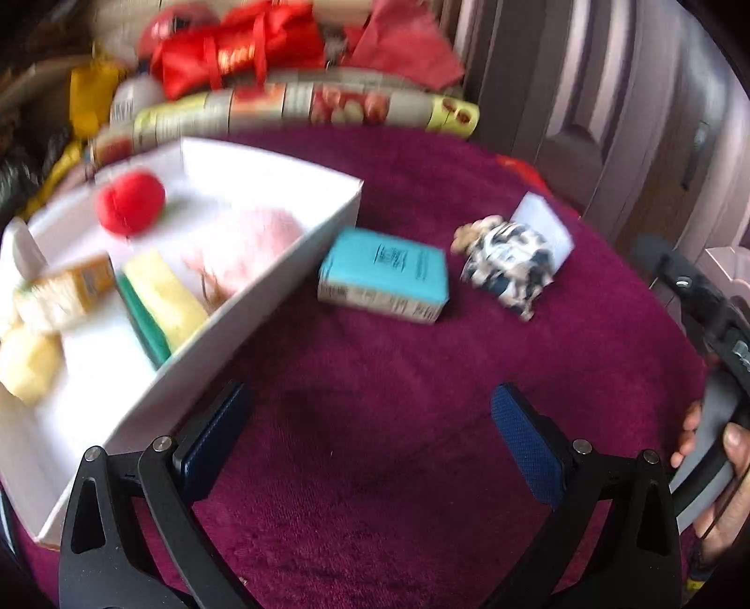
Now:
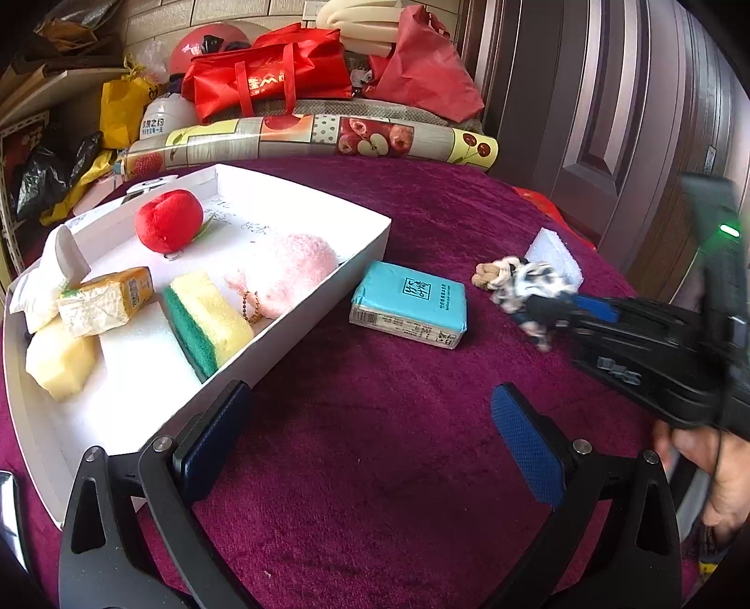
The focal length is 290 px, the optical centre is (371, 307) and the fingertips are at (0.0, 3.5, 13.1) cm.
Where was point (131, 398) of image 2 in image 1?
[94, 395]
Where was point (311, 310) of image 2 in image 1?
[274, 287]
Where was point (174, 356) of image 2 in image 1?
[131, 346]
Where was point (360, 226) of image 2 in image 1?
[329, 192]
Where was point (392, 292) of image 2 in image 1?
[364, 262]
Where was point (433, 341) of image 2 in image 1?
[410, 315]
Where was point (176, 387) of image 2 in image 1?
[133, 379]
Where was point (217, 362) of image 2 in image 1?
[169, 349]
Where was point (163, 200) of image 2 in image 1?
[122, 182]
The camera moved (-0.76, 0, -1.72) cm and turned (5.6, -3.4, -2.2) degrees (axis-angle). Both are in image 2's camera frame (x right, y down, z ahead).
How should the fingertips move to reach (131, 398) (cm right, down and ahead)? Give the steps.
In image 1: (94, 395)
Lens distortion: too large to triangulate
Depth by eye ≈ 11.2 cm
Right of the camera ≈ -13.2 cm
Down from the camera ≈ 5.0 cm
Offset = (right, down, depth) − fingertips = (-13.2, 5.0, 11.2) − (0.0, 3.5, 13.1) = (-13.2, 1.5, -1.9) cm
Would the fingertips close on that exact spot? no
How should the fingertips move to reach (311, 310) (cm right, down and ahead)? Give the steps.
In image 1: (274, 287)
Lens distortion: too large to triangulate
Depth by eye ≈ 16.8 cm
Right of the camera = (x − centre x) × depth ÷ focal length = (311 − 371) × 16.8 ÷ 290 = -3.5 cm
Down from the camera = (y − centre y) × depth ÷ focal length = (310 − 307) × 16.8 ÷ 290 = 0.2 cm
Offset = (right, down, depth) − fingertips = (-3.5, 0.2, 16.8) − (0.0, 3.5, 13.1) = (-3.5, -3.3, 3.7) cm
Would the fingertips close on that exact spot? no
